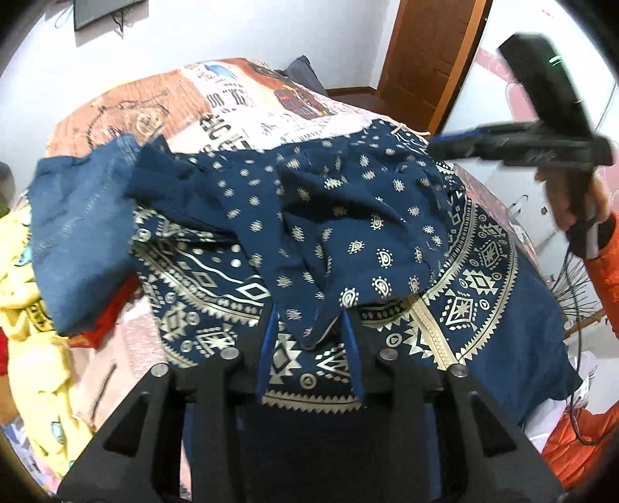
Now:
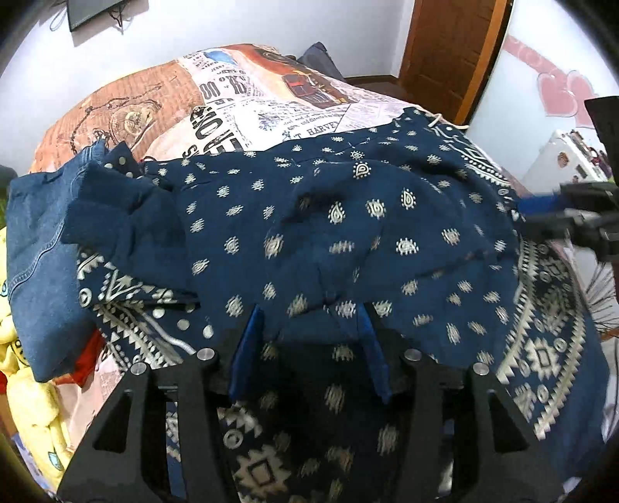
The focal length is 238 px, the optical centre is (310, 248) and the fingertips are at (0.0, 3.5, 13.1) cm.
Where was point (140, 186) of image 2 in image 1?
[184, 165]
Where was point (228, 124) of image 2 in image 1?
[236, 129]
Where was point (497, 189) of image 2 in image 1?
[443, 176]
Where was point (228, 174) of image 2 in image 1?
[245, 163]
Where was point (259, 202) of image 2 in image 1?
[270, 179]
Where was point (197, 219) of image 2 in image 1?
[227, 189]
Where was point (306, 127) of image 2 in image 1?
[297, 134]
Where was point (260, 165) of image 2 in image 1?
[268, 157]
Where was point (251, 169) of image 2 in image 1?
[262, 160]
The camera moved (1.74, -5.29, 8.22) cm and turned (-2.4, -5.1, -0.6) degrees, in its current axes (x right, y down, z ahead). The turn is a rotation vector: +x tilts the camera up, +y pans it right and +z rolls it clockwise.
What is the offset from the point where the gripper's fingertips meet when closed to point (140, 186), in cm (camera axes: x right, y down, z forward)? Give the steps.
In image 1: (184, 165)
Lens distortion: too large to triangulate
Depth by eye ≈ 14.8 cm
Right of the camera ≈ -13.5 cm
Down from the camera ≈ -4.9 cm
From the fingertips = (right, down, depth) - fingertips = (-13.5, -4.9, 14.8) - (0.0, 3.5, 13.1) = (-13.5, -8.4, 1.7) cm
Between the fingers? no
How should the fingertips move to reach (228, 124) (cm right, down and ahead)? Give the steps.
In image 1: (236, 129)
Lens distortion: large, but it mostly cancels out here
With the camera's turn undone = (236, 129) rotated by (2.4, 5.1, 0.6) degrees = (259, 119)
Shift in x = 259 - 228 = 31 px
Pixels from centre = 259 - 310 = -51 px
Depth = (focal length × move right - pixels from centre × move ahead) / shift = (238 × 1.74 - (-51) × 8.22) / 31 = (414.12 - (-419.22)) / 31 = 833.34 / 31 = 26.9 cm
Right of the camera ≈ -10.8 cm
Down from the camera ≈ -16.3 cm
From the fingertips = (right, down, depth) - fingertips = (-10.8, -16.3, 26.9) - (0.0, 3.5, 13.1) = (-10.8, -19.8, 13.8) cm
Between the fingers? no
